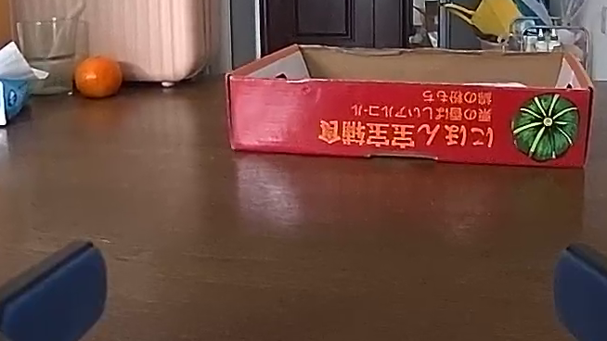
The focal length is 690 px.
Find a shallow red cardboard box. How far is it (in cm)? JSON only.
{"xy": [497, 109], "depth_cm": 56.7}
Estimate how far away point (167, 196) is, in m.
0.513
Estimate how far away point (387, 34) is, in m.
5.179
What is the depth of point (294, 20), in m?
5.257
